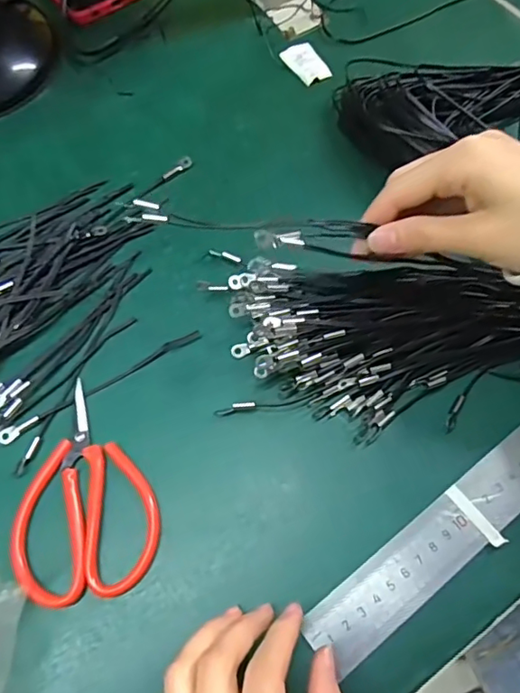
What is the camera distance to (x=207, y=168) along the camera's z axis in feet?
1.26

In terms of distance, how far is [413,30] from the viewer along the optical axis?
45.1 cm

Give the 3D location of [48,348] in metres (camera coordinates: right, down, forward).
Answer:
(-0.127, 0.001, 0.328)

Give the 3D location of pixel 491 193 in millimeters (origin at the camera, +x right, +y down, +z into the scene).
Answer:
(102, -67, 240)

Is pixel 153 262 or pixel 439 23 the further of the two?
pixel 439 23

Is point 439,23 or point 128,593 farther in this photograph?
point 439,23

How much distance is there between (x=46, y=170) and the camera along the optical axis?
1.277 ft

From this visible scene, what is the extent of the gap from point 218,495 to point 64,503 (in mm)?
82

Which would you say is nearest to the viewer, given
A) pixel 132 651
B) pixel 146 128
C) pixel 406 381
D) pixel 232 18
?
pixel 132 651

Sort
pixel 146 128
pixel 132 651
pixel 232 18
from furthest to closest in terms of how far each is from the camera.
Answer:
pixel 232 18, pixel 146 128, pixel 132 651

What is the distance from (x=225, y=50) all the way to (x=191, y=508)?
1.134 ft

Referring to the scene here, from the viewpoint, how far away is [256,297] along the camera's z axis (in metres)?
0.33

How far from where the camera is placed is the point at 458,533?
28.7cm

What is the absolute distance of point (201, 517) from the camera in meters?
0.29

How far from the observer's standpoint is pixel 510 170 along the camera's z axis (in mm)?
238

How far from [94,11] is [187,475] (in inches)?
14.82

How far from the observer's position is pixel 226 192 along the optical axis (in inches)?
14.78

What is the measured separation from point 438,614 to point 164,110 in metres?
0.37

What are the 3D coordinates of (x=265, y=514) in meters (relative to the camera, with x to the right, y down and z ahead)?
(0.003, 0.091, 0.296)

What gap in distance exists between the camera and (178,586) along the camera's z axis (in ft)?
0.92

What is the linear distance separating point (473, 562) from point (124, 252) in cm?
27.4

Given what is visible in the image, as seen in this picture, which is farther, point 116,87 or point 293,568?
point 116,87

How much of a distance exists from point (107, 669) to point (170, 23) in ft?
1.49
